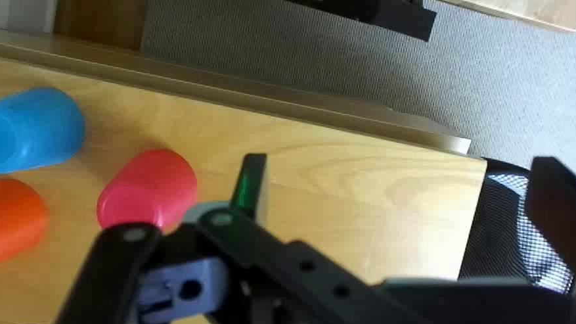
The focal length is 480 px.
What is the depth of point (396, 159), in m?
0.48
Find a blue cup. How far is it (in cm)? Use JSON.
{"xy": [20, 135], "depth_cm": 38.9}
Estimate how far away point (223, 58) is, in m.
1.22
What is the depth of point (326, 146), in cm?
47.6
